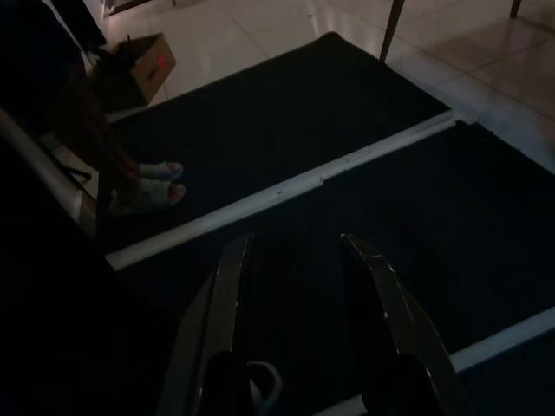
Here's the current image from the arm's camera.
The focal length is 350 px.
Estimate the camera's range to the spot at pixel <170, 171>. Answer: Around 122.6 centimetres
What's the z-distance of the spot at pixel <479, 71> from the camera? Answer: Around 130.2 centimetres
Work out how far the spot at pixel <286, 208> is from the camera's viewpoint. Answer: Around 104.5 centimetres
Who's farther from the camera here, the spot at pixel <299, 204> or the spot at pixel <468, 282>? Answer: The spot at pixel <299, 204>
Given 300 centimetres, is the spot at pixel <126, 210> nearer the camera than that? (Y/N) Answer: Y
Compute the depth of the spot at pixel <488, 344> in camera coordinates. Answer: Around 70.1 centimetres
